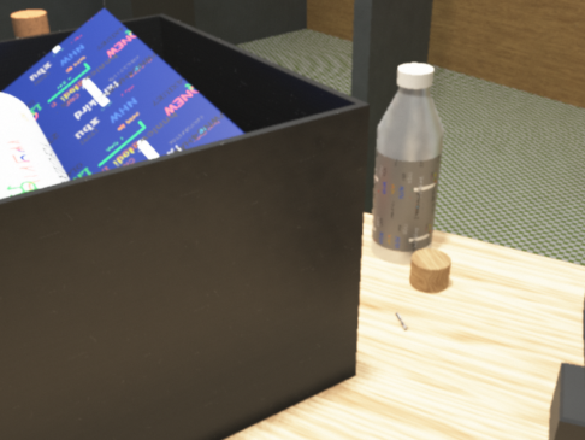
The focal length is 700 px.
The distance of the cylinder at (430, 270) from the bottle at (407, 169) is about nine centimetres.
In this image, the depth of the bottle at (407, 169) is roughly sixty-three centimetres.
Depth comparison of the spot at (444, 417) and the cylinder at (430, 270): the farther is the cylinder at (430, 270).
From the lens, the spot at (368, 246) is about seventy-one centimetres away.
